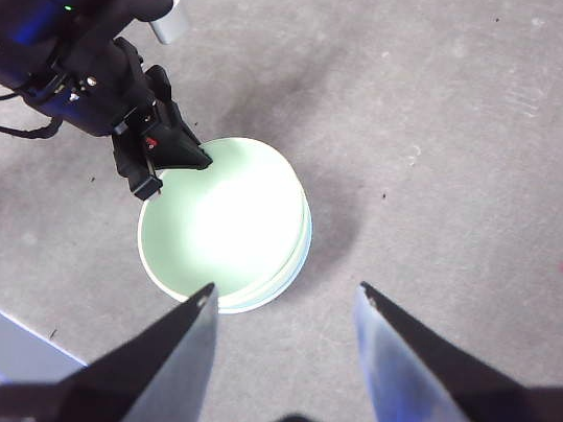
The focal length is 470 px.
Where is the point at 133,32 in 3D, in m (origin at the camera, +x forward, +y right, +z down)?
(0.577, -0.181, -0.218)

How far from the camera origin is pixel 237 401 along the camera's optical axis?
39.0 cm

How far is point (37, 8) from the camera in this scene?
0.252 meters

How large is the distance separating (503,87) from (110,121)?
0.368 meters

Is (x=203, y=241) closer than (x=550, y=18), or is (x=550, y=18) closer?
(x=203, y=241)

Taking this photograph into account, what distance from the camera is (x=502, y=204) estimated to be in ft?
1.367

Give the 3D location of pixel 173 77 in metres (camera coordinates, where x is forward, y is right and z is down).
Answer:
(0.538, -0.123, -0.152)

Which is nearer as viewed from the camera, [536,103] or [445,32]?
[536,103]

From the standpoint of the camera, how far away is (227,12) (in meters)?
0.566

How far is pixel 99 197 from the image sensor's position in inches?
19.35

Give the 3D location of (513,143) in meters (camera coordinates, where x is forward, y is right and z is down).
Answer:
(0.437, 0.216, -0.063)

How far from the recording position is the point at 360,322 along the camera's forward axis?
0.402 ft

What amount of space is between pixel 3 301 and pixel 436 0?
1.796 ft

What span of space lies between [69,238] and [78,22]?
0.263 metres

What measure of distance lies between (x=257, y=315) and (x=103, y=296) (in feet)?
0.489

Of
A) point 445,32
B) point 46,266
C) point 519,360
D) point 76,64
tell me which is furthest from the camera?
point 445,32

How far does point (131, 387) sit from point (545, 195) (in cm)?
42.4

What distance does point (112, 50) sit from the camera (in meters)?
0.305

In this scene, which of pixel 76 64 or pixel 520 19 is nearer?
pixel 76 64

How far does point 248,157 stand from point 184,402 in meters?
0.303

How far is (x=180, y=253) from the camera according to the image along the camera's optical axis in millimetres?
387

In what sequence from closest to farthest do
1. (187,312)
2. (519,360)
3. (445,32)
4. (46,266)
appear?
(187,312)
(519,360)
(46,266)
(445,32)

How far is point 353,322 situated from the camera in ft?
1.311
